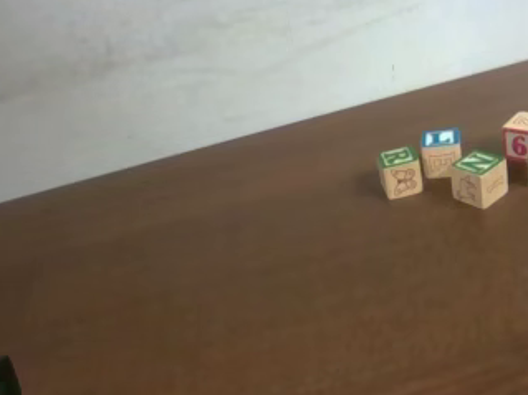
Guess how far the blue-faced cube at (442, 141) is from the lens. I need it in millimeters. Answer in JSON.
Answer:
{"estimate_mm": 442}
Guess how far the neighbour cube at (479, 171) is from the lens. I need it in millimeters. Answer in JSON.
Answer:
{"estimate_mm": 393}
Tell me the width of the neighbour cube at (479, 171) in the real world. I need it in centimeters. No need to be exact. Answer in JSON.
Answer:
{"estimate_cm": 4}
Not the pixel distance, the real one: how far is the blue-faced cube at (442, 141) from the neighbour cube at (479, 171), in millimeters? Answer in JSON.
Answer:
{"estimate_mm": 57}
